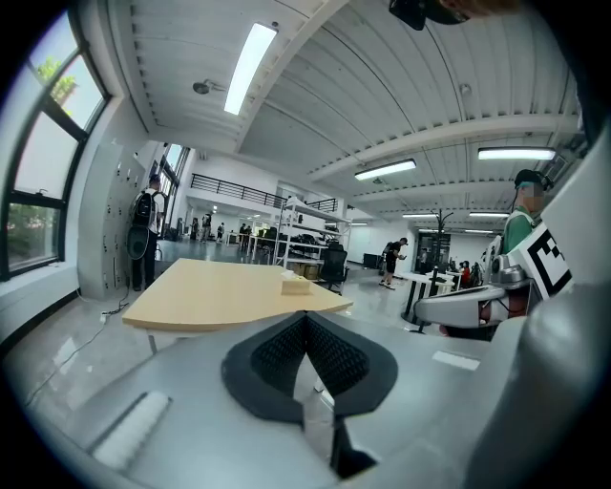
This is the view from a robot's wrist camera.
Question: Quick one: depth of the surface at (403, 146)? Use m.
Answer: The depth is 1.66 m.

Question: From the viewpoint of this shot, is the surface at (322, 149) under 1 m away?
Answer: nope

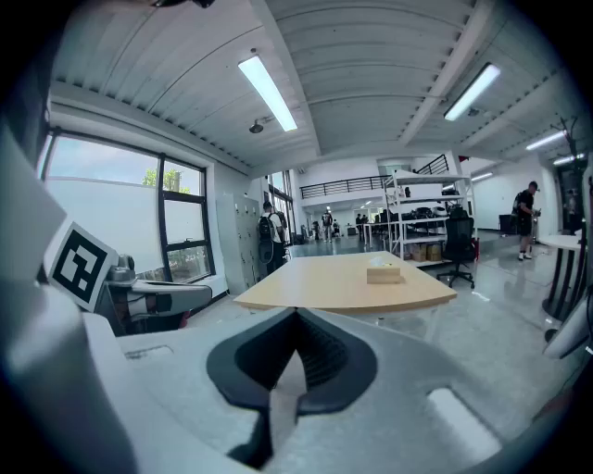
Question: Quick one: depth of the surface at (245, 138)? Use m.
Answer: The depth is 2.10 m.

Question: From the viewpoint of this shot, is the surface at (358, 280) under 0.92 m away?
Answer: yep

